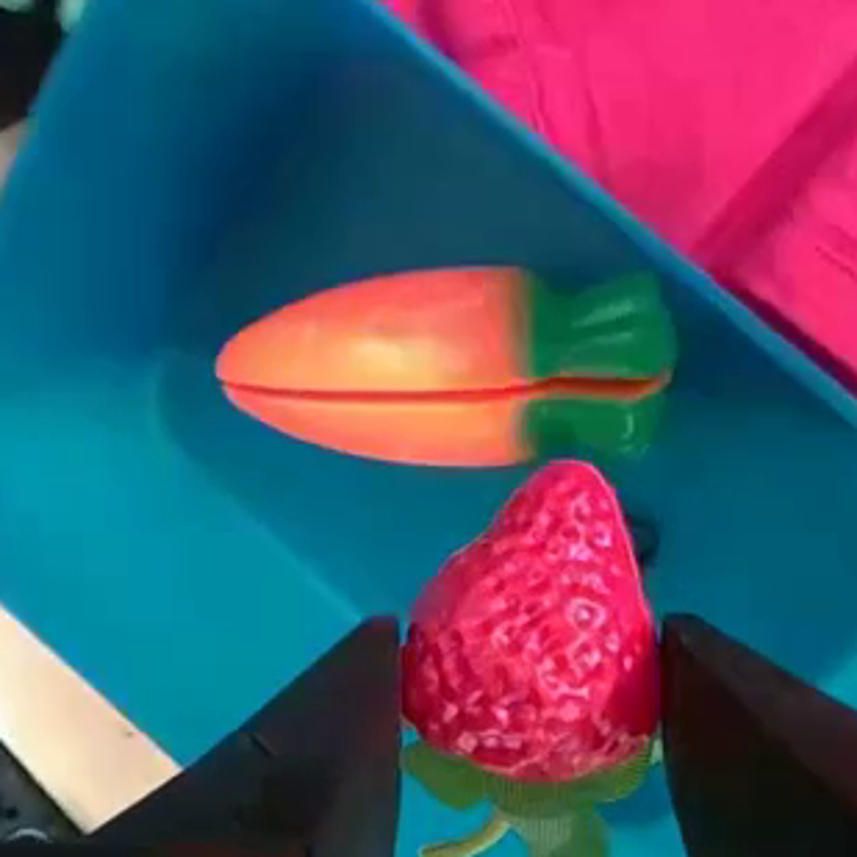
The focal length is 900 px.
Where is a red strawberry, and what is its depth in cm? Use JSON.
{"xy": [528, 653], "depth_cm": 9.3}
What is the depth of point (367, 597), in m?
0.224
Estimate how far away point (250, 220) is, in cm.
20.4
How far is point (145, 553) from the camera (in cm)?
20.0
